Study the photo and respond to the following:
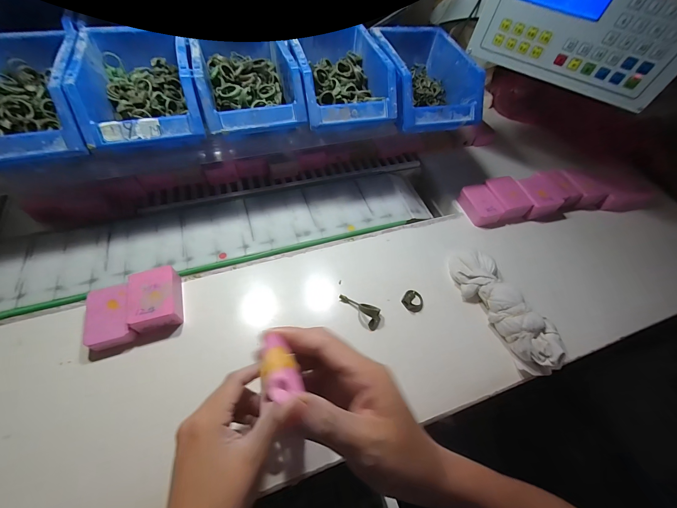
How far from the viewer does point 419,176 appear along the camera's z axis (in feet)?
1.824

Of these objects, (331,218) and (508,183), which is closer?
(331,218)

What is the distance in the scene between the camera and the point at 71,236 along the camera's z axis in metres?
0.401

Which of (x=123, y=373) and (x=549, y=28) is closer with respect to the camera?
(x=549, y=28)

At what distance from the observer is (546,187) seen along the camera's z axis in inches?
19.34

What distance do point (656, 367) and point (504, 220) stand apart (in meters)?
0.729

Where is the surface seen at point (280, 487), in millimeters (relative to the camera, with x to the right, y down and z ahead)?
(-56, 224, 277)

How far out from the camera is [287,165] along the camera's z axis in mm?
498

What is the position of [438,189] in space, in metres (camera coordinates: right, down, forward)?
(0.190, -0.123, 0.544)

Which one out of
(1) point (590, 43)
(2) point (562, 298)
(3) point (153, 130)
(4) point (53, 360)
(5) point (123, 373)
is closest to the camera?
(3) point (153, 130)

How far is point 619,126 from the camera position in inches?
23.58

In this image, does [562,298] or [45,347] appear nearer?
[45,347]

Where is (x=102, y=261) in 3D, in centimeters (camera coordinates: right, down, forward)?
(-31.3, 0.9, 38.2)

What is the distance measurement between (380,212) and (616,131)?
573 millimetres

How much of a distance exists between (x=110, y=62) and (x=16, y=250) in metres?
0.278

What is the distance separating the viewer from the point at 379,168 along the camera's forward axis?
544mm

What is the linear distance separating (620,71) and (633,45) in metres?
0.028

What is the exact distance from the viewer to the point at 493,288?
14.78 inches

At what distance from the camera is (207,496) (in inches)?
7.50

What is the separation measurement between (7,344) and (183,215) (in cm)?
26.6

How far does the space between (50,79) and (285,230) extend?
0.967 feet

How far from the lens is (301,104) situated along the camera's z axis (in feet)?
1.200

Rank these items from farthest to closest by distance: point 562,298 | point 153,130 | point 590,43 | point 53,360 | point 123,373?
point 562,298 > point 123,373 > point 53,360 > point 590,43 > point 153,130
